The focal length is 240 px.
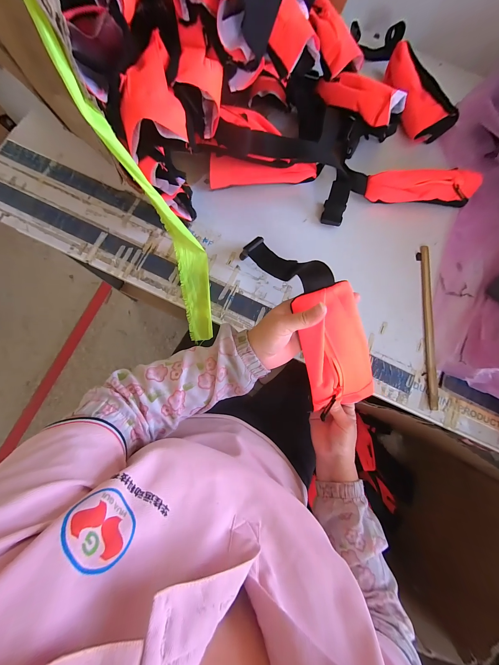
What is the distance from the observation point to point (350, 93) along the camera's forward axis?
477mm

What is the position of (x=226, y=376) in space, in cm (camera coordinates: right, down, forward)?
(-3.1, 5.6, 30.6)

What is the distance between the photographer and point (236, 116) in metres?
0.432

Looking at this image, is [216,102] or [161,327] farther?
[161,327]

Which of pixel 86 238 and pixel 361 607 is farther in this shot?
pixel 86 238

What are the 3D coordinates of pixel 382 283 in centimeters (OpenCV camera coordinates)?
(28.5, -10.6, 50.5)

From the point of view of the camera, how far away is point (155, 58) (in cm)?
30.8

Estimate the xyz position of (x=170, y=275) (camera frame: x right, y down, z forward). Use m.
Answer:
(-0.164, -0.117, 0.480)

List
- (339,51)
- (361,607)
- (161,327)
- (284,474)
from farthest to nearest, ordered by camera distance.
(161,327), (339,51), (284,474), (361,607)

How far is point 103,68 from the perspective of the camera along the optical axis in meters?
0.312

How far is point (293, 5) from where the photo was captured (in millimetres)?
356

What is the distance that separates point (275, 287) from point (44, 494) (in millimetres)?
431

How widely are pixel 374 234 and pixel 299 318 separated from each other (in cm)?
36.8

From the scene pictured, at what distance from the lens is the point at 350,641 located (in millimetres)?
188

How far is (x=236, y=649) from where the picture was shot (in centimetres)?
15.6

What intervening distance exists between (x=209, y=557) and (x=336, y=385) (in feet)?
0.778

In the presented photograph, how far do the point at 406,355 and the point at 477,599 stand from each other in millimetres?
1036

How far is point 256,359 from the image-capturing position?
30.1 cm

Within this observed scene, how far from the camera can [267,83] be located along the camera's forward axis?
1.590ft

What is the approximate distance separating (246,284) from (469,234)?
49.6 cm

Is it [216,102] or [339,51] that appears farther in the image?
[339,51]

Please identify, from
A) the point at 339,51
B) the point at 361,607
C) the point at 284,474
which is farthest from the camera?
the point at 339,51

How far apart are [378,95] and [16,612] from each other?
0.767 meters
